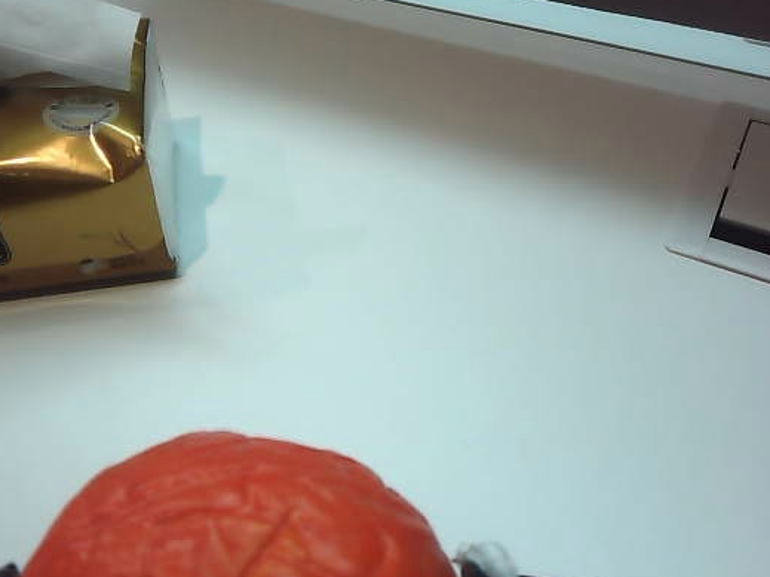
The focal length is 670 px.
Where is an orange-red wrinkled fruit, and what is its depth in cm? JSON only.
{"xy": [223, 551], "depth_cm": 8.4}
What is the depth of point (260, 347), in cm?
23.4
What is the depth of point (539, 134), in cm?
31.1
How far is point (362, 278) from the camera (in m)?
0.254
